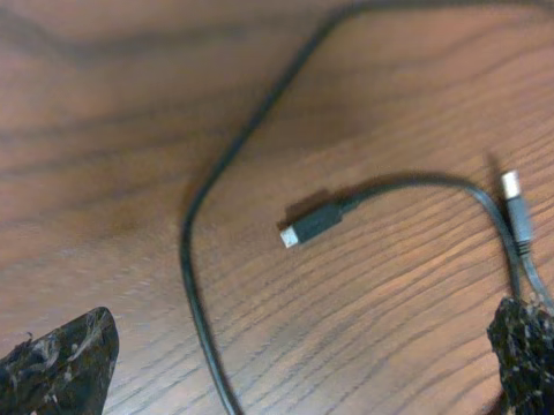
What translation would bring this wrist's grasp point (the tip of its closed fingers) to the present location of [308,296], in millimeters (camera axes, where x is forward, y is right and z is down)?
(68, 10, 4)

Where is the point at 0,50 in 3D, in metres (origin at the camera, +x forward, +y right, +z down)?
(0.140, -0.101, -0.058)

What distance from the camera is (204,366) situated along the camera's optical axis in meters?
0.15

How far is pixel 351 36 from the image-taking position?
6.55 inches

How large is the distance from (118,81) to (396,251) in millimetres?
138

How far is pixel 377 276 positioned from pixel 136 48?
0.14 metres

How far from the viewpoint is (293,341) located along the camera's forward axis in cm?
16.1

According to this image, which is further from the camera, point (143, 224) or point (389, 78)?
point (389, 78)

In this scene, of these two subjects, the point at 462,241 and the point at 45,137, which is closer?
the point at 45,137

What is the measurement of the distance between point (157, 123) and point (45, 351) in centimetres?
9.8

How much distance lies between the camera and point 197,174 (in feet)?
0.51

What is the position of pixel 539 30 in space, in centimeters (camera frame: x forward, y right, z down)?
(18.6, 13.6, -9.2)

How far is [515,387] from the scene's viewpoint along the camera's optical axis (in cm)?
8.4

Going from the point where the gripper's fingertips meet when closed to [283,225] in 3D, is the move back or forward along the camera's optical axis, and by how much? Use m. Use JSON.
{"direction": "forward", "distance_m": 0.066}

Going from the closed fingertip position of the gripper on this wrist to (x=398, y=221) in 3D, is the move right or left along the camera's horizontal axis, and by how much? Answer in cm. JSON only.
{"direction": "right", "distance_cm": 5.2}

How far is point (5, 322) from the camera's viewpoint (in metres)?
0.14

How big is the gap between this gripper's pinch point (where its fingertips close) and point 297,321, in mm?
69

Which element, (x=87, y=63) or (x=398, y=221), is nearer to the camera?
(x=87, y=63)

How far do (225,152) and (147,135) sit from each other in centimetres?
3.1

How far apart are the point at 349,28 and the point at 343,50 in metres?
0.01

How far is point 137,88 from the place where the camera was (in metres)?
0.15

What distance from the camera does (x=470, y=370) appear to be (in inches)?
7.02

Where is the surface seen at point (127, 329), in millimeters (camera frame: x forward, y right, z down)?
(149, -58, 48)

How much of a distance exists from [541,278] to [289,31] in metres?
0.17

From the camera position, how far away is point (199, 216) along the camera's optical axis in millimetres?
154
